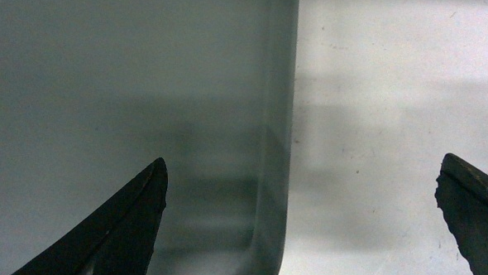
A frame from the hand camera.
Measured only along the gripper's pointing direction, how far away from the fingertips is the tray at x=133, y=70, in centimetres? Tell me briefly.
About 4 centimeters along the axis.
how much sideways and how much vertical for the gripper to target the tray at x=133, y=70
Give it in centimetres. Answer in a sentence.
Shift it 6 centimeters left and 1 centimeter up.
